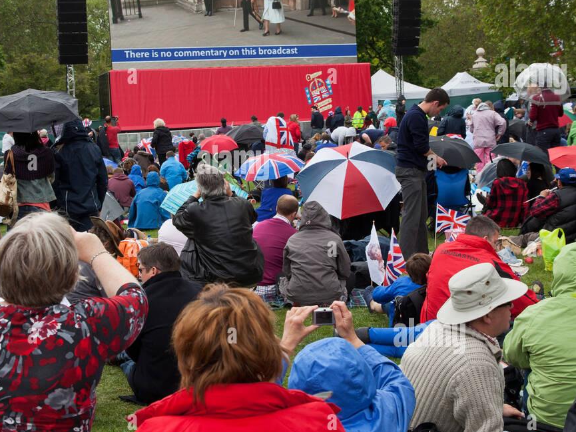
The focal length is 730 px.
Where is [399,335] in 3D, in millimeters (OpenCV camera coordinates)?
(675, 727, 4568)

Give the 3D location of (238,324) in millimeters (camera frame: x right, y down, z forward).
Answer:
(-138, 302, 2044)

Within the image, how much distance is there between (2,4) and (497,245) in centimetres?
4851

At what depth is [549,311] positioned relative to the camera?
149 inches

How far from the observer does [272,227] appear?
7.38 m

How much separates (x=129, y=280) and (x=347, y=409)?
939 mm

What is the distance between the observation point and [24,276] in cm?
219

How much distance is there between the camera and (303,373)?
2.63m

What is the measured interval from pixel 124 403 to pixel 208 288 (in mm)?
2933

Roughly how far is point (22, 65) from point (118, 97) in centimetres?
1279

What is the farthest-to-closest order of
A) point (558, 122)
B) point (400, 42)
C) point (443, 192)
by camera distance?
point (400, 42), point (558, 122), point (443, 192)

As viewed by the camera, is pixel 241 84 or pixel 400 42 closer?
pixel 400 42

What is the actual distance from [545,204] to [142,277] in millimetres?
5355

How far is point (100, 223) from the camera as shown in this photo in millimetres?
5790

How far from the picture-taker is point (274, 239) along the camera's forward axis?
7.33 meters

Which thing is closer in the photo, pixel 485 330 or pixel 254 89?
pixel 485 330

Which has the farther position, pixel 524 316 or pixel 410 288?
pixel 410 288

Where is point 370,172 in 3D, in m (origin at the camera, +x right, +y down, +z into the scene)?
(0.87, -0.46, 7.80)

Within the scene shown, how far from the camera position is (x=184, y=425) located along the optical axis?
76.5 inches

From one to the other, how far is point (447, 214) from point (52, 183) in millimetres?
4734

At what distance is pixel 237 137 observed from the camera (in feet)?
52.4

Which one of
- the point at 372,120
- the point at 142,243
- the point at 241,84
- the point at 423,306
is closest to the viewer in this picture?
the point at 423,306

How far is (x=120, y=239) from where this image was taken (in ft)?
20.0
